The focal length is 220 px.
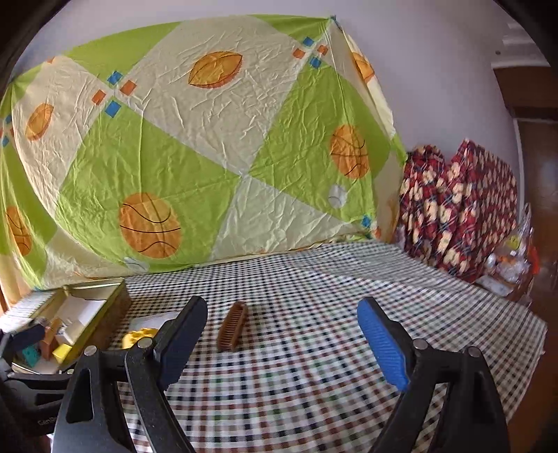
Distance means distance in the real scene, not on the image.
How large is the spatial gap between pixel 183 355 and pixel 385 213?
0.726 m

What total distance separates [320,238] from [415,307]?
33.7cm

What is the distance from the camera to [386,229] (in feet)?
2.189

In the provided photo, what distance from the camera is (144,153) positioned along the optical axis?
38.5cm

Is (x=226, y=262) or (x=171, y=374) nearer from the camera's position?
(x=171, y=374)

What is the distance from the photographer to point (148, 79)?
0.338m

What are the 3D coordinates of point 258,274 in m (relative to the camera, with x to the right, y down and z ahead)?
(-0.048, 0.075, 0.452)

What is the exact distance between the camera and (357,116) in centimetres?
54.0

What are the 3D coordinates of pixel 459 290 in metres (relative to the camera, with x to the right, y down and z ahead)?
(0.322, 0.092, 0.281)

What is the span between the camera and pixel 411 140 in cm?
61.5

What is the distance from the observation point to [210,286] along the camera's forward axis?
1.353ft

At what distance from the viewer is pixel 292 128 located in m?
0.490

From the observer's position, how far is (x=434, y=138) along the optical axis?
650mm

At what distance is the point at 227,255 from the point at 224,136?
288 mm

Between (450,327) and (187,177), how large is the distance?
560mm

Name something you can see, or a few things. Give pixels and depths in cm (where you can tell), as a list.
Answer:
- comb [233,325]: 26.7 cm
- brick [140,338]

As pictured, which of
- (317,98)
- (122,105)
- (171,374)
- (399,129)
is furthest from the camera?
(399,129)
